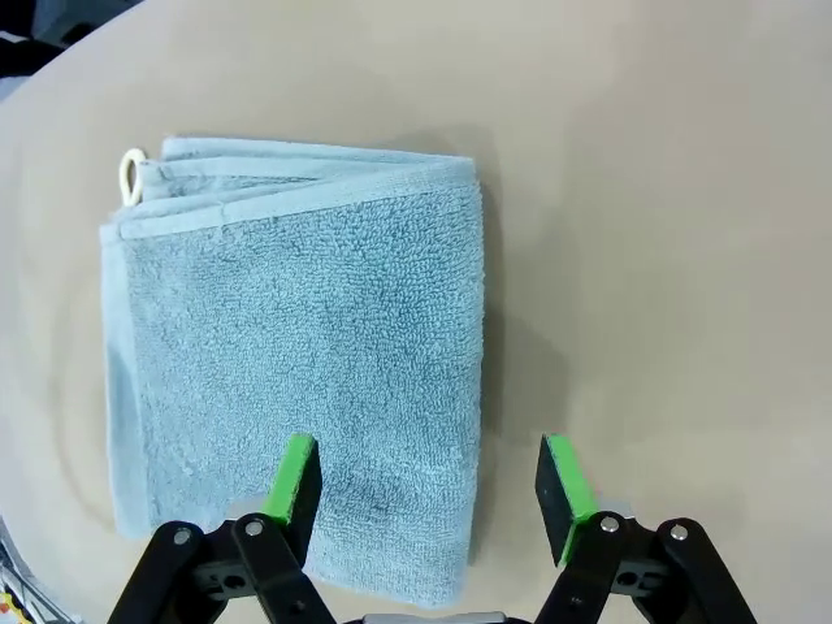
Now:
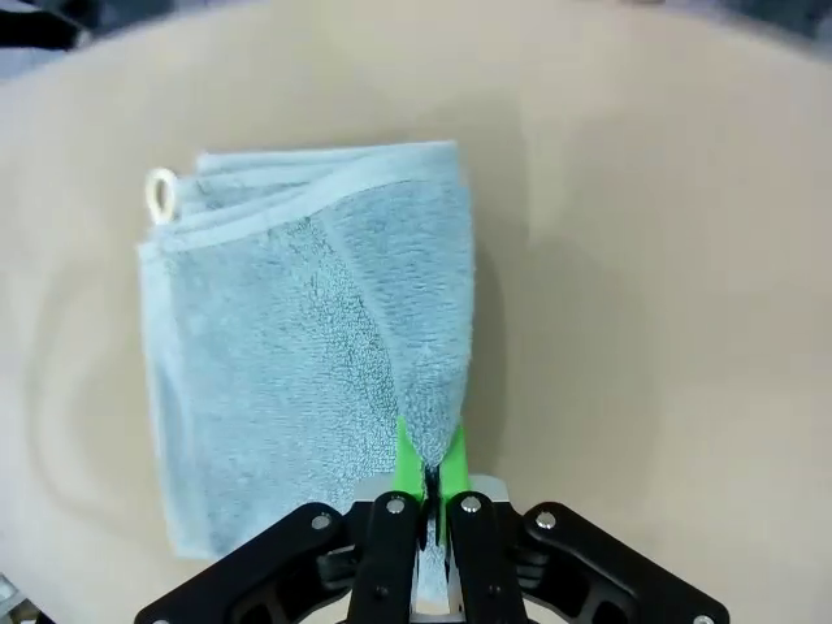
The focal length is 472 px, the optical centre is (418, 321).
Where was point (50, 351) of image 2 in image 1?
[63, 352]
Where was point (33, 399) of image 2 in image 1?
[55, 408]
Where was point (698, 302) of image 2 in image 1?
[799, 182]
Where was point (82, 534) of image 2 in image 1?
[122, 546]
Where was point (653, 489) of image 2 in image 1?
[770, 429]
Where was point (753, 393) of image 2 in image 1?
out of view
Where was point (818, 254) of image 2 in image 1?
out of view
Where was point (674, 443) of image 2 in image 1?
[791, 367]
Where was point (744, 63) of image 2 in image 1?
out of view
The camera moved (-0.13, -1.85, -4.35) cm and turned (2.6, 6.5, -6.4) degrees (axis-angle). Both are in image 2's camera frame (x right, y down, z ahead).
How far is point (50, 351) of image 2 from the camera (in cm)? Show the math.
Match in image 1: (63, 352)
Lens distortion: too large to triangulate
Depth: about 27.1 cm
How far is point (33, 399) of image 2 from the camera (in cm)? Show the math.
Match in image 1: (55, 408)
Lens distortion: too large to triangulate
Depth: about 28.9 cm
